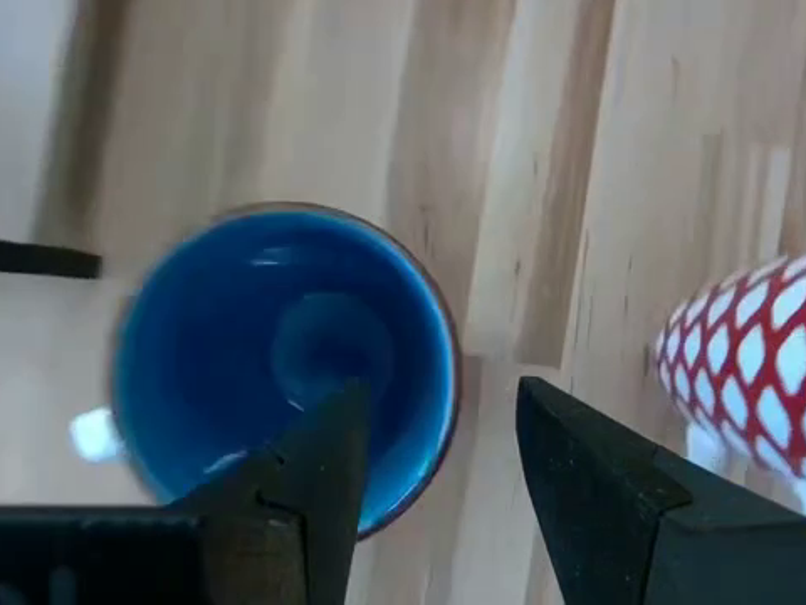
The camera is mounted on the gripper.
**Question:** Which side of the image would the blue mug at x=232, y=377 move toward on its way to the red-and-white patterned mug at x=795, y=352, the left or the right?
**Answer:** right

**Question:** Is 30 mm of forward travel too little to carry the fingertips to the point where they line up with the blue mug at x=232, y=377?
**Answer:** yes

